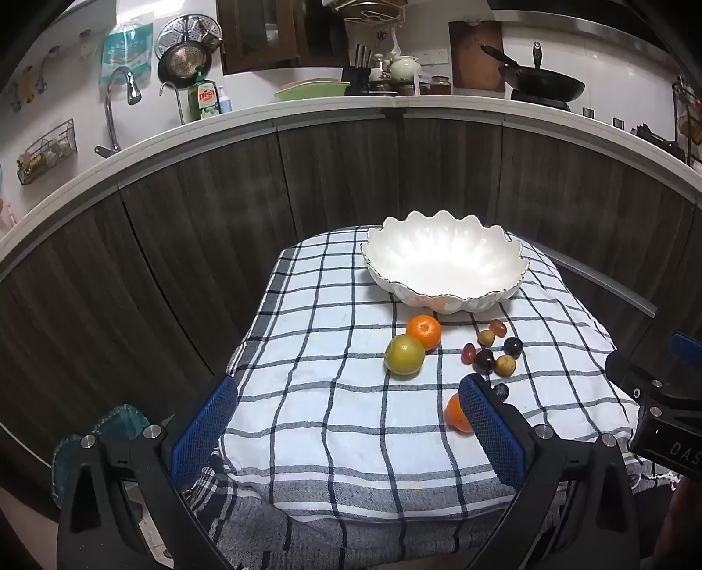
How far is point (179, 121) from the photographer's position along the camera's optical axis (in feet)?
2.304

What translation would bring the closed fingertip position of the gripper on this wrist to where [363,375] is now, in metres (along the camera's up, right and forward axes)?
(-0.059, 0.019, 0.187)

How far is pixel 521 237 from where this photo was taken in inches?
25.71

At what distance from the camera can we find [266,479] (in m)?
0.210

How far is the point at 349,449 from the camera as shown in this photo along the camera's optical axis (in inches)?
9.48

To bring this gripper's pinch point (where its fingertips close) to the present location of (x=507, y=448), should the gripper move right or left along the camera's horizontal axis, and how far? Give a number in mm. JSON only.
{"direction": "right", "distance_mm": 50}

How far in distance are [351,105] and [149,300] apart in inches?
29.37

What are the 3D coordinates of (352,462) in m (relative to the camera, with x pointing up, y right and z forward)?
(-0.160, 0.005, 0.228)

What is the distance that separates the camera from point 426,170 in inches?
31.41

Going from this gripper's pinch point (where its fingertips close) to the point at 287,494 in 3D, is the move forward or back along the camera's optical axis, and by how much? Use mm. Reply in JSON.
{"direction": "forward", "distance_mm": 70}

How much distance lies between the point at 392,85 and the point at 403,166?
63.8cm

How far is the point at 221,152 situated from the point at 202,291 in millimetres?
345

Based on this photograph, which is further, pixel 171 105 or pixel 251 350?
pixel 171 105

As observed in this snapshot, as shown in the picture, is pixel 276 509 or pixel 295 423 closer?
pixel 276 509

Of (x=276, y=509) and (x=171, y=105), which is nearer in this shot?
(x=276, y=509)

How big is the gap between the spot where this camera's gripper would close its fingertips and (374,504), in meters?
0.166

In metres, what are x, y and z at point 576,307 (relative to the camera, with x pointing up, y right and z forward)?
(-0.016, 0.398, 0.341)

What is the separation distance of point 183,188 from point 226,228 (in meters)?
0.152

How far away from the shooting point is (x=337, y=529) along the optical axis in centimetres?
18.4

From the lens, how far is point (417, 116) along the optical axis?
2.299 feet

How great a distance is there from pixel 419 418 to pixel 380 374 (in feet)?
0.250

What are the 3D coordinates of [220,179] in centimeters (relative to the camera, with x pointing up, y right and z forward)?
(27.3, -29.0, 52.8)

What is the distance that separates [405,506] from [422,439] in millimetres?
74

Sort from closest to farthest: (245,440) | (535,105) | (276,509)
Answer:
(276,509)
(245,440)
(535,105)

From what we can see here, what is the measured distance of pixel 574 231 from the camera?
50.5cm

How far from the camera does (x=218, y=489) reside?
20.0cm

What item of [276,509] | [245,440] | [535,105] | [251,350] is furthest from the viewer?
[535,105]
